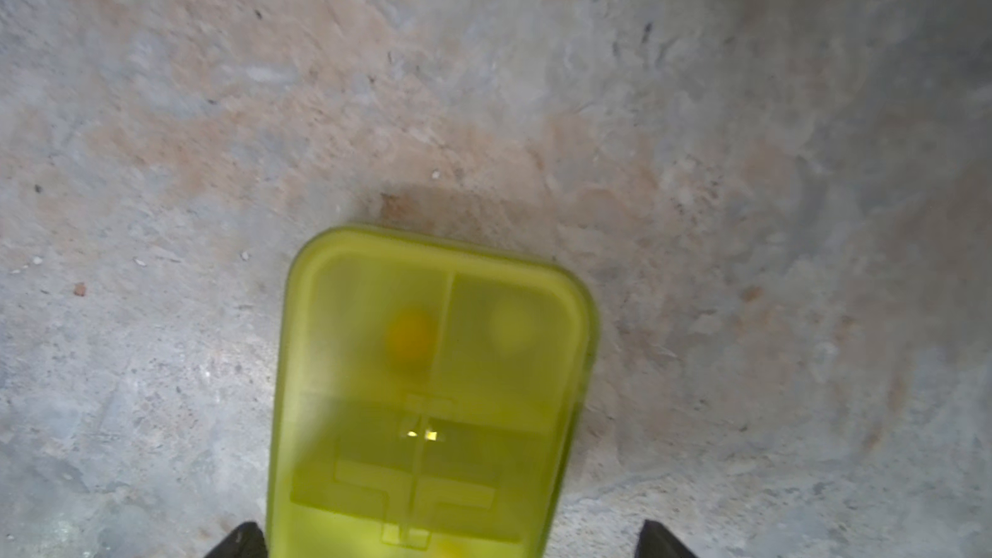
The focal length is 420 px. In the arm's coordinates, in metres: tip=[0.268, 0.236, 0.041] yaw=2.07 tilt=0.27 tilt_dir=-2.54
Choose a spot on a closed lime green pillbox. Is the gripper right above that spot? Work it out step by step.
Closed lime green pillbox: pixel (427, 434)
Going straight down, the gripper lands at: (447, 514)
Error right in the picture ≈ -0.004 m
Error up in the picture ≈ 0.019 m
Picture right, in the arm's axes = (cos(yaw), sin(yaw)) = (cos(2.07), sin(2.07)) = (-0.479, 0.878)
Picture up, in the arm's axes = (-sin(yaw), cos(yaw)) = (-0.878, -0.479)
Move = error right · picture right + error up · picture up = -0.004 · (-0.479, 0.878) + 0.019 · (-0.878, -0.479) = (-0.015, -0.013) m
Goal = tip + move = (0.268, 0.236) + (-0.015, -0.013) = (0.253, 0.223) m
Length of the move = √((-0.015)² + (-0.013)²) = 0.01985 m
Lined up (within 0.02 m)? 0.01985 < 0.02, so yes
